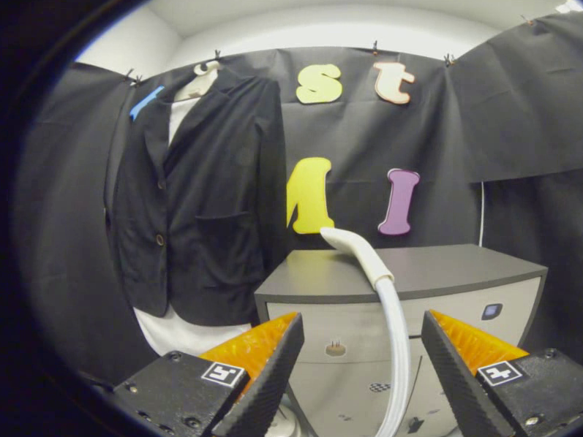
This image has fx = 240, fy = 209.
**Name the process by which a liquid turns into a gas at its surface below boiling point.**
Evaporation

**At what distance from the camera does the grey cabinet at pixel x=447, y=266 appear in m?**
The camera is 0.360 meters from the grey cabinet at pixel x=447, y=266.

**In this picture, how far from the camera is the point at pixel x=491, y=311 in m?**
Depth: 0.256 meters.

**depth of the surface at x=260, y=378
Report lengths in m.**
Looks like 0.072 meters.

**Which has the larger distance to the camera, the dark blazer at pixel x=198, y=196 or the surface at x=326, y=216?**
That's the surface at x=326, y=216.

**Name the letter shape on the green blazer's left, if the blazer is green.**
The blazer is dark, not green.

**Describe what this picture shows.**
A dark blazer hangs against black cloth decorated with colourful letter shapes, beside a grey cabinet, with a white hose-like tool and two orange-padded gripper fingers in front.

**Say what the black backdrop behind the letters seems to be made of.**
Fabric

